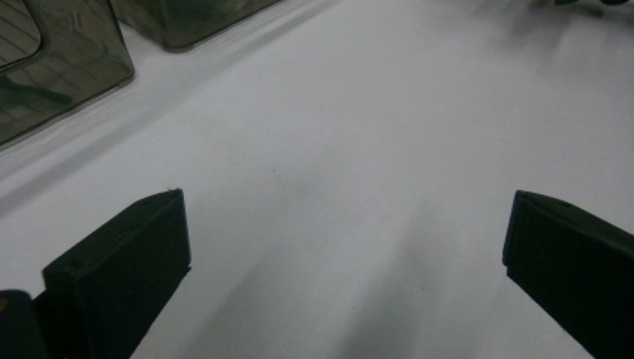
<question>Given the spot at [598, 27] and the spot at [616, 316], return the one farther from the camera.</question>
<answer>It would be the spot at [598, 27].</answer>
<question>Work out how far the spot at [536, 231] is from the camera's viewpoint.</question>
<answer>About 0.076m from the camera.</answer>
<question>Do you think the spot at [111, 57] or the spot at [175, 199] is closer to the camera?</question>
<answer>It looks like the spot at [175, 199] is nearer.</answer>
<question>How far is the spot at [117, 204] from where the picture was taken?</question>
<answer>About 0.134m.</answer>
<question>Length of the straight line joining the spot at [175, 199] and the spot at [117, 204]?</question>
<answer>Roughly 0.073m in a straight line.</answer>
